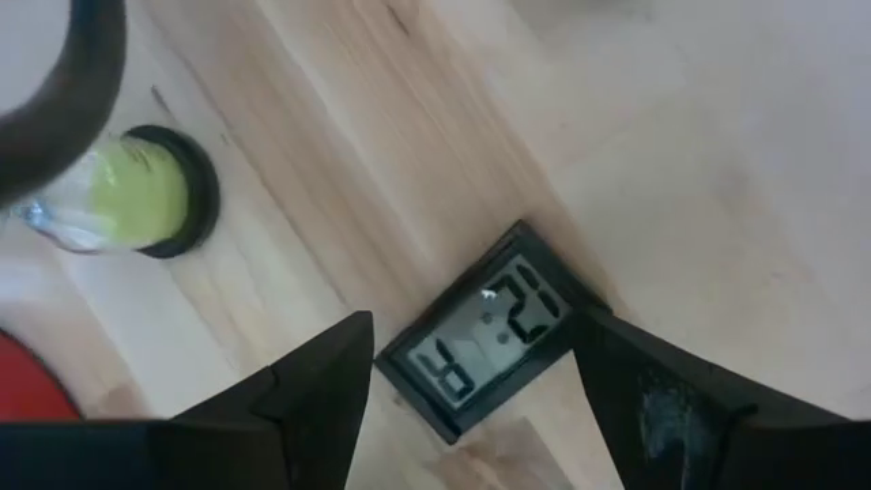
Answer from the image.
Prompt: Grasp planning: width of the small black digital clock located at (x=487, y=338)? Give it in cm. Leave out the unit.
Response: 3.6

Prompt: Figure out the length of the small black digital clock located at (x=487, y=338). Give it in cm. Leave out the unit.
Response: 6.4

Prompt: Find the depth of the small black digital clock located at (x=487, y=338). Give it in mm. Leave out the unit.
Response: 130

